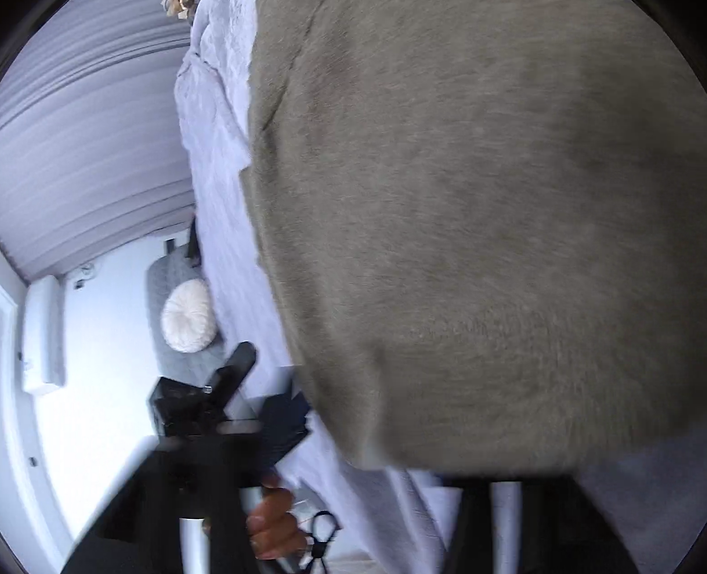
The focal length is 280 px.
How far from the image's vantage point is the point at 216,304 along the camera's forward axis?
1.125 meters

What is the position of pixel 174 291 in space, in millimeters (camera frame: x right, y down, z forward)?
(-913, 10, 1215)

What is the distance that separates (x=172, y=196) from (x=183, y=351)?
3.716ft

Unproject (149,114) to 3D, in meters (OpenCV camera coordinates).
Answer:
(-1.098, -0.966, 0.992)

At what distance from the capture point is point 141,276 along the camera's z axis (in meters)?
1.530

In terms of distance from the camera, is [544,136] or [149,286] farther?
[149,286]

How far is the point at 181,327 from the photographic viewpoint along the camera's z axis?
1125mm

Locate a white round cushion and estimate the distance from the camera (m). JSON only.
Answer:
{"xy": [189, 316], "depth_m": 1.140}

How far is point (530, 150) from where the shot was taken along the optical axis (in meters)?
0.045

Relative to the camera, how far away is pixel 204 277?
131.1cm

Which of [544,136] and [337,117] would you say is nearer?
[544,136]

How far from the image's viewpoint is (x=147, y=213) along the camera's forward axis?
5.047 ft

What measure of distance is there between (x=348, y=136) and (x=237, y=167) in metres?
0.262

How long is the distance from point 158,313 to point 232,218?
49.62 inches

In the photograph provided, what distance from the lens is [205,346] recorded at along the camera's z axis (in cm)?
119.5

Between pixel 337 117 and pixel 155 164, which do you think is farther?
pixel 155 164

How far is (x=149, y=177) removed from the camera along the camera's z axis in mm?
1323

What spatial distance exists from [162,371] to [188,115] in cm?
116.4
